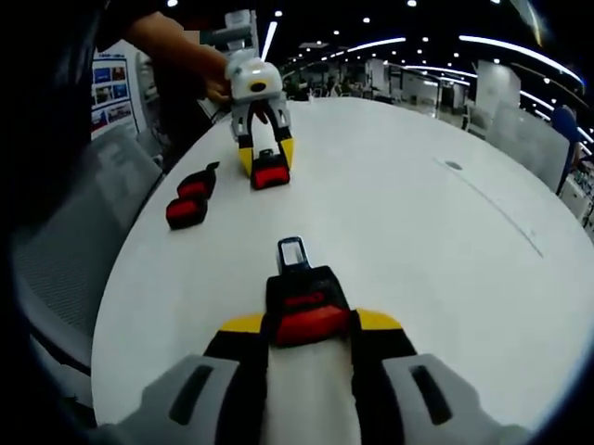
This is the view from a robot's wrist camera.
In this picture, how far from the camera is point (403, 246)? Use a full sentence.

The distance from the camera to point (403, 246) is 0.165 metres.

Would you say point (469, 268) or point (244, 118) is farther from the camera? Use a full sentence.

From the camera's viewpoint, the farther of point (469, 268) and point (244, 118) is point (244, 118).

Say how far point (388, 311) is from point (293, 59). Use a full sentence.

The distance separating point (388, 311) and point (293, 59) is roughly 6.829 metres.

